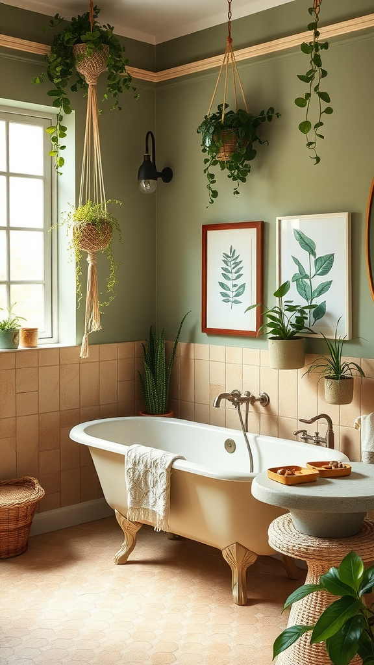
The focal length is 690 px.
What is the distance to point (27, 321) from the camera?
421 centimetres

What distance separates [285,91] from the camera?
3.76 m

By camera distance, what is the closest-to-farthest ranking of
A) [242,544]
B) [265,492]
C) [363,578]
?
[363,578] < [265,492] < [242,544]

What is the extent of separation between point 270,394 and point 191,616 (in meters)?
1.31

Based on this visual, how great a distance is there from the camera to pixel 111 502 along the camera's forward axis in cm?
374

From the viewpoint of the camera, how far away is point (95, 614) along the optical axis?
10.2 feet

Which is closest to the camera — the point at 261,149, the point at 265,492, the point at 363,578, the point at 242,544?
the point at 363,578

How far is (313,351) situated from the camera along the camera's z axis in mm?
3660

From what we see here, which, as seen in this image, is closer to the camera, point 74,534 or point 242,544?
point 242,544

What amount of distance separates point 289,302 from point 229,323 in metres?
0.51

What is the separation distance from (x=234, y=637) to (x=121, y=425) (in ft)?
5.10

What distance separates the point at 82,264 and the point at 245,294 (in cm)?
102

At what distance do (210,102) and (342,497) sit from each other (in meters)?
2.73

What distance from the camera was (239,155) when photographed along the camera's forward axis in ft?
12.3

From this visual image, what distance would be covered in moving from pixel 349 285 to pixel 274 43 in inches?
55.0

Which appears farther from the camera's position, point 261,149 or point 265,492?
point 261,149

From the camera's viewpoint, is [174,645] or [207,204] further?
[207,204]

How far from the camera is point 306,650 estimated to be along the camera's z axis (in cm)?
235

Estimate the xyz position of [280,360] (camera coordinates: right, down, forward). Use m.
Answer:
(0.49, 0.15, 3.58)

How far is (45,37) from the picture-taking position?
3969 mm

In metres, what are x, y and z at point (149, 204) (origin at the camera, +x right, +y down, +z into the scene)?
(-0.25, -0.85, 4.60)

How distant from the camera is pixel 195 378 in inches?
173

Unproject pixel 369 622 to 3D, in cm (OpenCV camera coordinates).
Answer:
(36, 57, 136)
